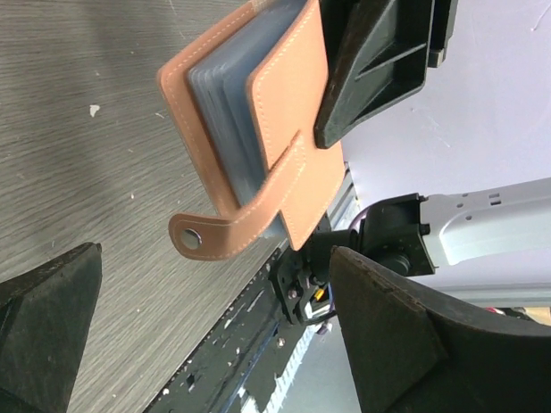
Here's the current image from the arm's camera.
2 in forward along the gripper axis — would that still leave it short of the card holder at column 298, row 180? No
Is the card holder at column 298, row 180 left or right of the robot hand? right
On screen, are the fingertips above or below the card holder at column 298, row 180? Below
